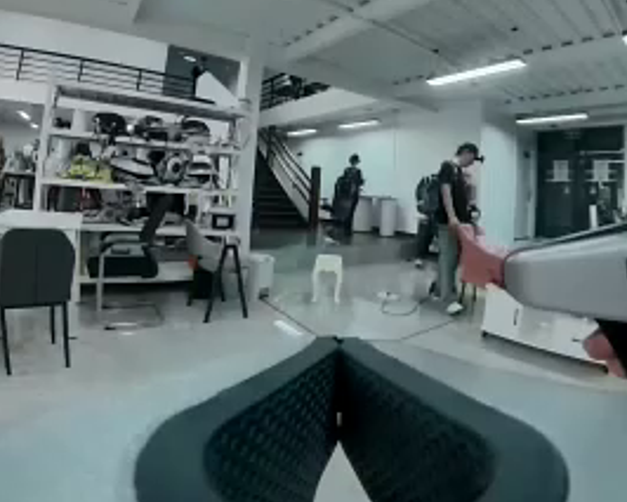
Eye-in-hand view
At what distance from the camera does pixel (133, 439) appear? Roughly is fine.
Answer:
1.4 meters.
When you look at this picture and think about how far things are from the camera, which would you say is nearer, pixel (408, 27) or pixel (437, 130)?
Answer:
Pixel (408, 27).
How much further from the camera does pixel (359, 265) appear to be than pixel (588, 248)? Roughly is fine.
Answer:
5.3 meters.
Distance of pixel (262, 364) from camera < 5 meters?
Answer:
Yes.
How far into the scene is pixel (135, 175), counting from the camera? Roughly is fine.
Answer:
3.1 meters.
